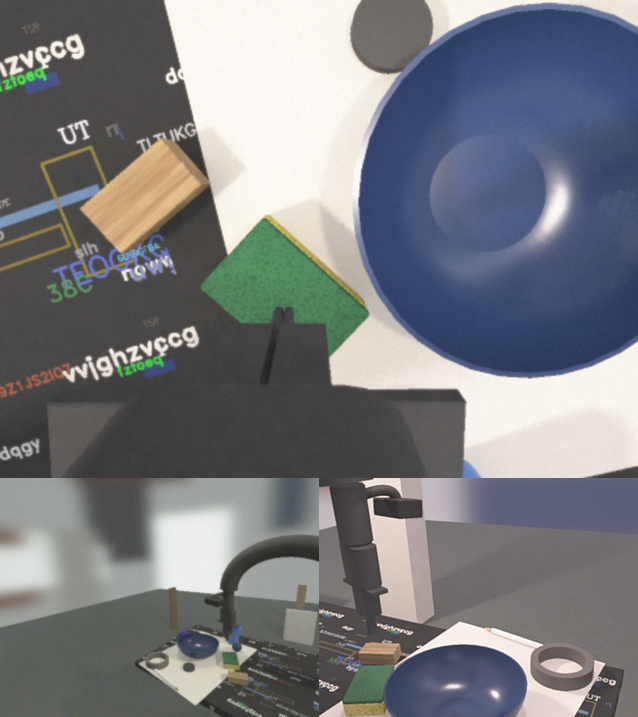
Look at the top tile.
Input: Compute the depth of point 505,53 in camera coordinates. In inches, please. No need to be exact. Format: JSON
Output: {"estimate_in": 8}
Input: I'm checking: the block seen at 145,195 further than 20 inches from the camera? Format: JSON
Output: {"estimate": false}
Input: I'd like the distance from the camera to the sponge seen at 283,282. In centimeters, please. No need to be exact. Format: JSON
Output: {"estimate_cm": 24}
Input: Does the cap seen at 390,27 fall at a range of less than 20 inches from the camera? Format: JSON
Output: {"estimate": true}
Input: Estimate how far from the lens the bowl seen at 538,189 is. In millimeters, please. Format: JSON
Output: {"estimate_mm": 256}
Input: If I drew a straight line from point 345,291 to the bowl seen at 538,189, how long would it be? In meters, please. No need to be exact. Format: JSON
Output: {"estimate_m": 0.14}
